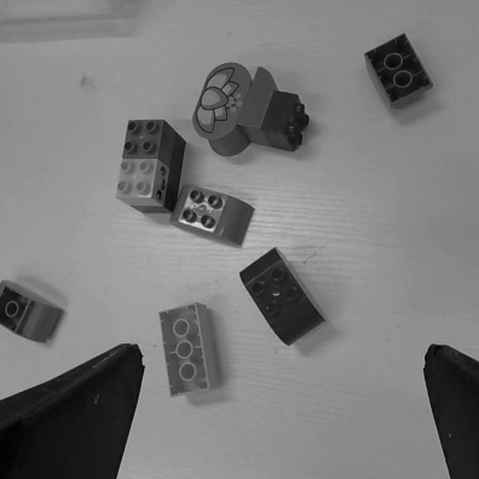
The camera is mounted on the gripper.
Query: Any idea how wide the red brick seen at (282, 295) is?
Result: 3.2 cm
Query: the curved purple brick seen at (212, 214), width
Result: 3.1 cm
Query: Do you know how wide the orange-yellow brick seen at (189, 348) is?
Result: 3.6 cm
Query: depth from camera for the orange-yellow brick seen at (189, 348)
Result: 35.2 cm
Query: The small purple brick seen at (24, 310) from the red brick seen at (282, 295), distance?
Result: 22.0 cm
